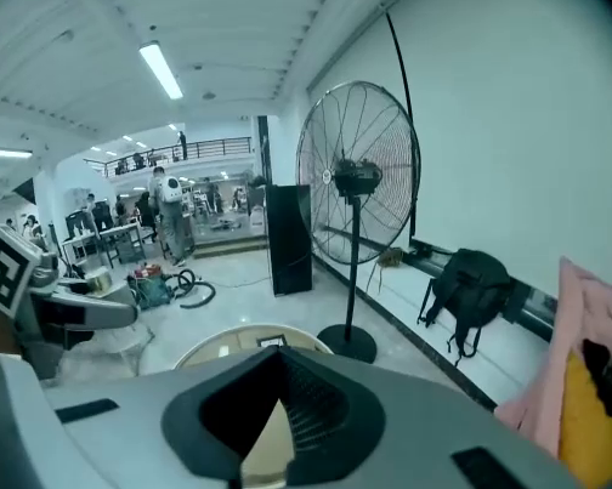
Which of the spot at pixel x=160, y=114 and the spot at pixel x=188, y=136 is at the greater distance from the camera?
Answer:
Out of the spot at pixel x=160, y=114 and the spot at pixel x=188, y=136, the one further from the camera is the spot at pixel x=188, y=136.
Depth to the spot at pixel x=153, y=149, please. (Unit: m) No need to be exact.
Answer:
The estimated depth of the spot at pixel x=153, y=149 from the camera is 3.9 m.
What's the depth to the spot at pixel x=159, y=130? (Unit: m) No need to be exact.
Answer:
The photo places the spot at pixel x=159, y=130 at a depth of 3.9 m.
is the spot at pixel x=131, y=370 more distant from the lens than the spot at pixel x=171, y=232
Answer:
no
